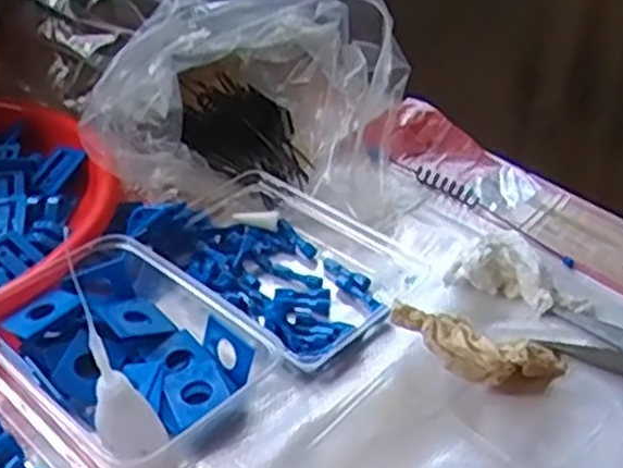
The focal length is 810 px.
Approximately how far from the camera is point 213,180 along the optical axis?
0.614 m

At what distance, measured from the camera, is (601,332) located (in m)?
0.505

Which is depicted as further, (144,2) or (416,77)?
(416,77)

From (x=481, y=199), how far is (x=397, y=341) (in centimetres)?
17.3

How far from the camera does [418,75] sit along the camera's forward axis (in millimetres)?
1818

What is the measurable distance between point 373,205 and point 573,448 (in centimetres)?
24.6

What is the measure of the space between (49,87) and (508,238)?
40.1 centimetres

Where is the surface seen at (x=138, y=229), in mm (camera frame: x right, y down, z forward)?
(-118, -3, 553)

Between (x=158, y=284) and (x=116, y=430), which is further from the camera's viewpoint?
(x=158, y=284)

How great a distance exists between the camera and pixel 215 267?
0.539 m

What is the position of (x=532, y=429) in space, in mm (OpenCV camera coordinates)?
(123, 109, 450)

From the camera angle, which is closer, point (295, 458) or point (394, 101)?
point (295, 458)

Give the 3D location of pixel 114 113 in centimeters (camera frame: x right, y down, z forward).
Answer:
(-15.0, -9.2, 61.9)

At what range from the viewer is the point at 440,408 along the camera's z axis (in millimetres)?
458

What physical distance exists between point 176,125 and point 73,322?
182 millimetres

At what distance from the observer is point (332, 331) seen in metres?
0.503

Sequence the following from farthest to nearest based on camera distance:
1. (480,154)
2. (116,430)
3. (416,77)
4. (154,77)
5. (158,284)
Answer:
(416,77) → (480,154) → (154,77) → (158,284) → (116,430)

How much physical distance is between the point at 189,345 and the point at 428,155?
11.43 inches

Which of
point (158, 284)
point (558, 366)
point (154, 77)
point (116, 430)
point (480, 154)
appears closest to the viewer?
point (116, 430)

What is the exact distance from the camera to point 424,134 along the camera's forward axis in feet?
2.266

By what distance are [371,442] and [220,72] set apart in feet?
1.437

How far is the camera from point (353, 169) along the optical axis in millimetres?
629

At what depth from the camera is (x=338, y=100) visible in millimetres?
636
